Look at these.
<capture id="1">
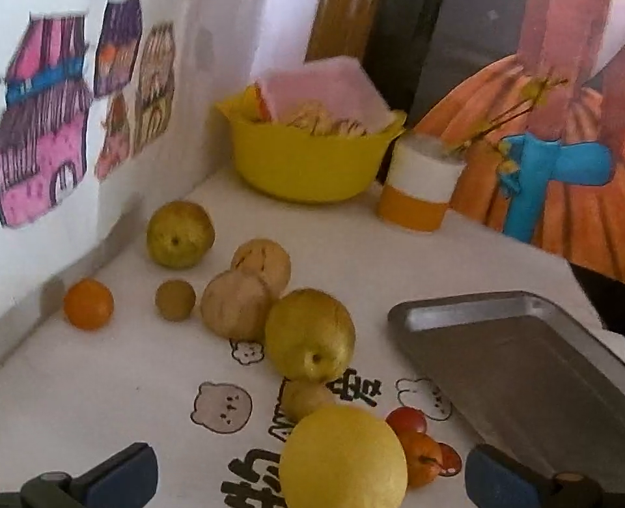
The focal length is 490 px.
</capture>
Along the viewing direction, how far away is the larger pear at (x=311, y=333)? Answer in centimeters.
The camera depth at the larger pear at (x=311, y=333) is 26 cm.
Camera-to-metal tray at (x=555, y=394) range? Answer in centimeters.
The metal tray at (x=555, y=394) lies at roughly 32 cm from the camera.
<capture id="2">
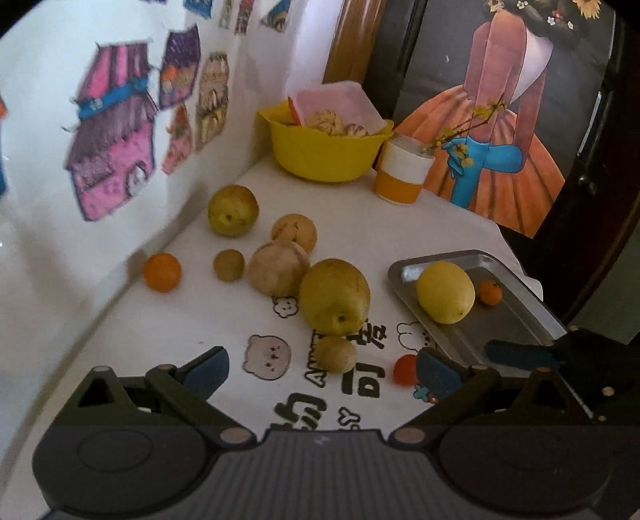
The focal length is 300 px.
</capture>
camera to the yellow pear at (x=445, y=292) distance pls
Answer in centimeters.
The yellow pear at (x=445, y=292) sits 24 cm from the camera.
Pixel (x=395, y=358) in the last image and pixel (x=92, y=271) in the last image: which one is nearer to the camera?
Of pixel (x=92, y=271) in the last image and pixel (x=395, y=358) in the last image, the one nearer the lens is pixel (x=92, y=271) in the last image.
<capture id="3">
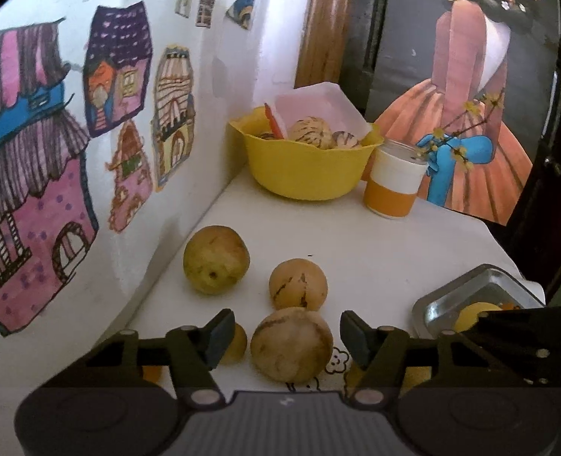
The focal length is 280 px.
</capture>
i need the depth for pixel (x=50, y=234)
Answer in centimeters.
Pixel (x=50, y=234) lies at roughly 9 cm from the camera.
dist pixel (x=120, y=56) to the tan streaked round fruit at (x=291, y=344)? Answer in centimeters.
The Euclidean distance from pixel (x=120, y=56) to the tan streaked round fruit at (x=291, y=344) measures 18 cm.
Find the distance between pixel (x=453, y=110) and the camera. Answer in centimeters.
The camera sees pixel (x=453, y=110) at a depth of 59 cm.
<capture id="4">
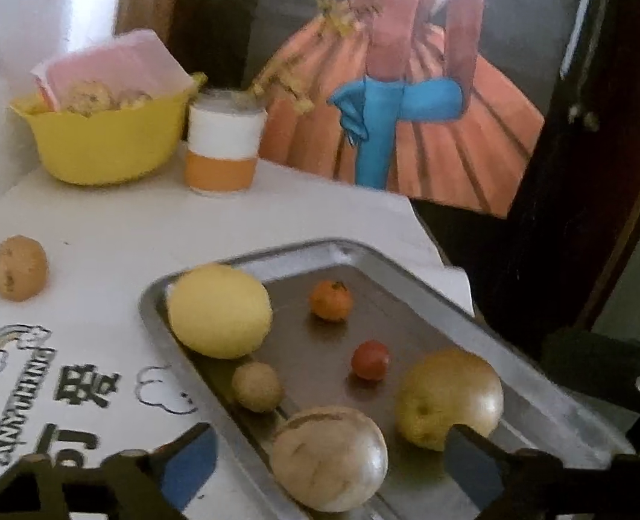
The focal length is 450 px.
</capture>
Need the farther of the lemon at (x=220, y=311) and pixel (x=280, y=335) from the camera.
Of the lemon at (x=220, y=311) and pixel (x=280, y=335), the more remote from the camera is pixel (x=280, y=335).
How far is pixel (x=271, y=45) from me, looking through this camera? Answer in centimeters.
Seen from the camera, pixel (x=271, y=45) lies at a depth of 72 cm.
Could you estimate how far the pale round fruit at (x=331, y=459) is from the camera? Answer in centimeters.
The distance from the camera to the pale round fruit at (x=331, y=459) is 17 cm.
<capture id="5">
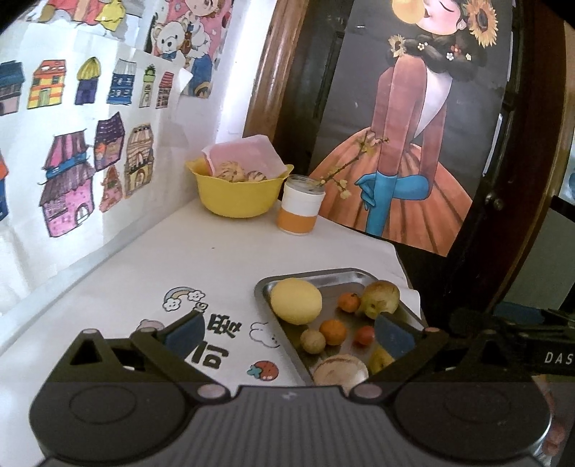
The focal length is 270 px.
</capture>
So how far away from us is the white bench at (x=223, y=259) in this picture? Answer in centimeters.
From where the picture was taken, the white bench at (x=223, y=259) is about 40 cm away.
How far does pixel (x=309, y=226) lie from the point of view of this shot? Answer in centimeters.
The camera sees pixel (x=309, y=226) at a depth of 54 cm.
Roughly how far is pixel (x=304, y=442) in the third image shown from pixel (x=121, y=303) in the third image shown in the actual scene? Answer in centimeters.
Measured in 3D, the distance from pixel (x=304, y=442) in the third image shown to pixel (x=121, y=303) in the third image shown is 14 cm.
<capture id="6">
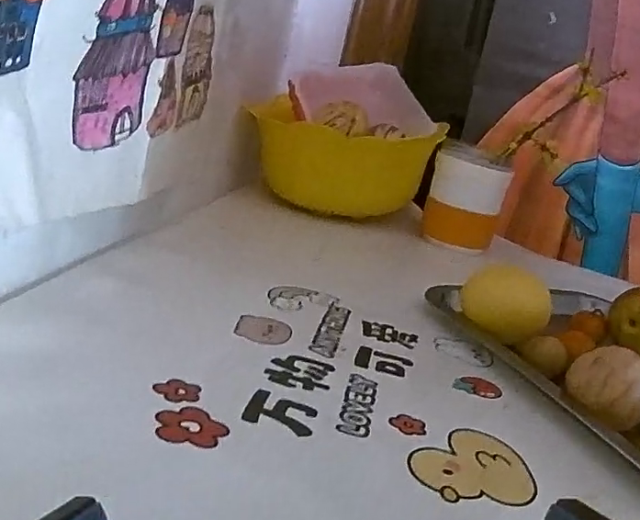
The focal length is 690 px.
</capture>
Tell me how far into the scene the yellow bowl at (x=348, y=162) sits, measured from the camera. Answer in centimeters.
In camera coordinates, the yellow bowl at (x=348, y=162) has a depth of 65 cm.
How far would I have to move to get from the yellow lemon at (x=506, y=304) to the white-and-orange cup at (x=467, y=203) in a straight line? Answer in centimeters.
Going straight from the yellow lemon at (x=506, y=304) to the white-and-orange cup at (x=467, y=203) covers 26 cm.
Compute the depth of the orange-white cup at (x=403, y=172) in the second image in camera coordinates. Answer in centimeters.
The orange-white cup at (x=403, y=172) in the second image is at a depth of 43 cm.
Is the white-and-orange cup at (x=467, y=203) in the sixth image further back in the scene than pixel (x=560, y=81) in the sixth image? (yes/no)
no
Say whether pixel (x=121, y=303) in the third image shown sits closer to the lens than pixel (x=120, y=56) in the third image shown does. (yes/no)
no
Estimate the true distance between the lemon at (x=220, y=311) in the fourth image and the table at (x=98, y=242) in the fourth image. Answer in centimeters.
In the real scene, the lemon at (x=220, y=311) in the fourth image and the table at (x=98, y=242) in the fourth image are separated by 18 cm, point to point.
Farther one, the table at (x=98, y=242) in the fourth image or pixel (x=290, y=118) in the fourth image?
From the camera's viewpoint, the farther of the table at (x=98, y=242) in the fourth image and pixel (x=290, y=118) in the fourth image is pixel (x=290, y=118) in the fourth image.
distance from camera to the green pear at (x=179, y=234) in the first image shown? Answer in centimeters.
By my estimate, the green pear at (x=179, y=234) in the first image shown is 34 cm from the camera.
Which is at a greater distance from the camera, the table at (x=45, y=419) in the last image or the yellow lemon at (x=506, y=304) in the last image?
Looking at the table at (x=45, y=419) in the last image and the yellow lemon at (x=506, y=304) in the last image, the one further back is the yellow lemon.
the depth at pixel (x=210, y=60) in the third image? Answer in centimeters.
The z-distance from the camera to pixel (x=210, y=60) in the third image is 23 cm.
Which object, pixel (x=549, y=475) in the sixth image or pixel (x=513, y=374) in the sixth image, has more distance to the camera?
Out of pixel (x=549, y=475) in the sixth image and pixel (x=513, y=374) in the sixth image, the one further from the camera is pixel (x=513, y=374) in the sixth image.
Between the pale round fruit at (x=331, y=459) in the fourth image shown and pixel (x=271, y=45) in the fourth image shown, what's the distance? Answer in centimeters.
The direct distance between the pale round fruit at (x=331, y=459) in the fourth image shown and pixel (x=271, y=45) in the fourth image shown works out to 72 cm.
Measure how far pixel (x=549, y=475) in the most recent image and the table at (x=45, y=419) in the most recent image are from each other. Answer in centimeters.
Pixel (x=549, y=475) in the most recent image and the table at (x=45, y=419) in the most recent image are 22 cm apart.
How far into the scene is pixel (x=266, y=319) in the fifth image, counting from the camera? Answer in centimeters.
The camera is separated from pixel (x=266, y=319) in the fifth image by 31 cm.
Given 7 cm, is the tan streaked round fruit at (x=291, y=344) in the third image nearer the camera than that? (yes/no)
no
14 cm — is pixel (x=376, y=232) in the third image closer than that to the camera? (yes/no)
no
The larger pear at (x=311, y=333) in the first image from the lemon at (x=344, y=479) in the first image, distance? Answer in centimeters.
Straight-line distance, the larger pear at (x=311, y=333) in the first image to the lemon at (x=344, y=479) in the first image: 10 cm.
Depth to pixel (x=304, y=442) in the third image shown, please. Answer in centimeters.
Relative to the camera, pixel (x=304, y=442) in the third image shown sits at a depth of 4 cm.
